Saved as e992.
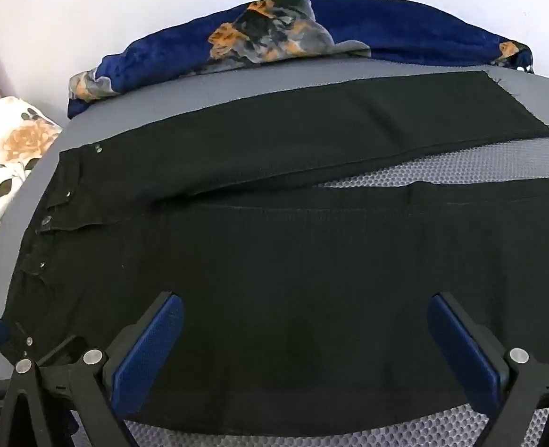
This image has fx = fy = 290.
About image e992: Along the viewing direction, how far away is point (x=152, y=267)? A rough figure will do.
0.25 m
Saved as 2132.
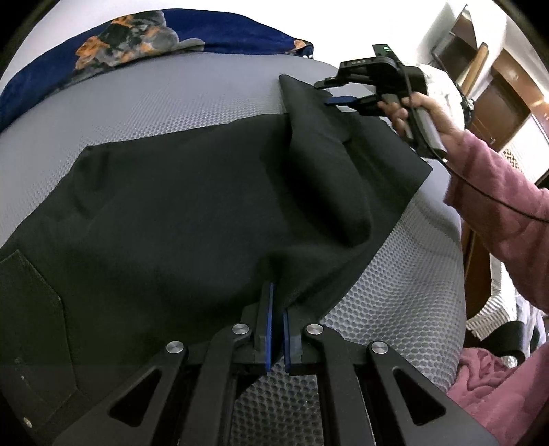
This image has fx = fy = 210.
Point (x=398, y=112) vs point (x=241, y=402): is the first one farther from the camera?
yes
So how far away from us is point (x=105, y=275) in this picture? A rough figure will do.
0.10 m
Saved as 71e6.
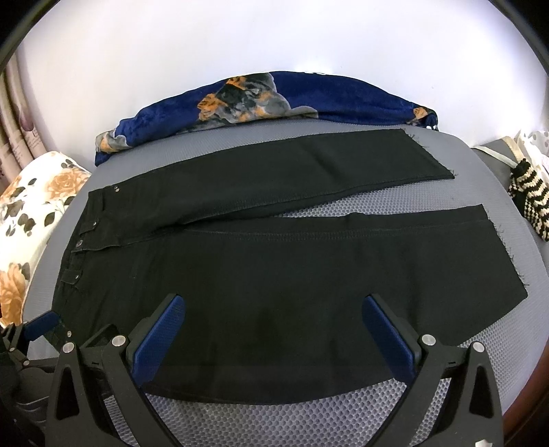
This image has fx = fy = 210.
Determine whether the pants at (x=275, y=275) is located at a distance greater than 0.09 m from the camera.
yes
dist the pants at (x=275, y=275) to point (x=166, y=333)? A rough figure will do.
0.14 m
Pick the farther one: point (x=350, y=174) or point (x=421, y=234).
point (x=350, y=174)
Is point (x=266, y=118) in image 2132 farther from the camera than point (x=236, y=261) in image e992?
no
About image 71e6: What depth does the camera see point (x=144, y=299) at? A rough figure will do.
0.21 m
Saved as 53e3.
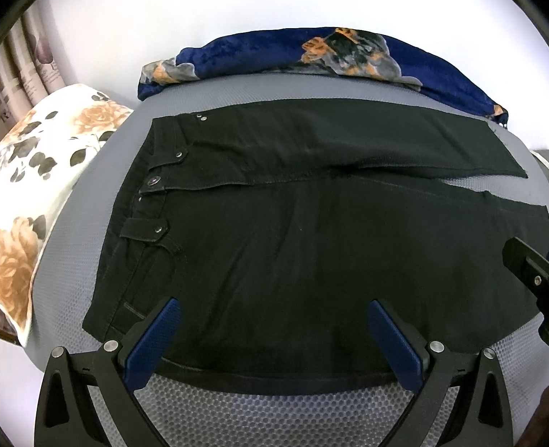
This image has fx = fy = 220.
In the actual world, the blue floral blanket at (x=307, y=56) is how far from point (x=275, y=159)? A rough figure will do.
0.32 m
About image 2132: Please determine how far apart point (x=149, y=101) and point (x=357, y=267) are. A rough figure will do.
0.31 m
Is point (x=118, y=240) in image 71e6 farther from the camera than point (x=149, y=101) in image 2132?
yes
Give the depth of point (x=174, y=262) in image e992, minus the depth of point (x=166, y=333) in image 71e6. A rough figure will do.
0.16 m
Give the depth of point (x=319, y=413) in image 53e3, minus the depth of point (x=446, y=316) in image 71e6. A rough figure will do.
-0.04 m
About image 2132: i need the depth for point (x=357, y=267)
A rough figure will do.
0.15 m
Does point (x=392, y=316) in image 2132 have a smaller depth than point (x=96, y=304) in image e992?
yes
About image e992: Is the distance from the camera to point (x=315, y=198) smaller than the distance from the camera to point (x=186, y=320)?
no
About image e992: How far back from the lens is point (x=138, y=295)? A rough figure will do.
0.23 m
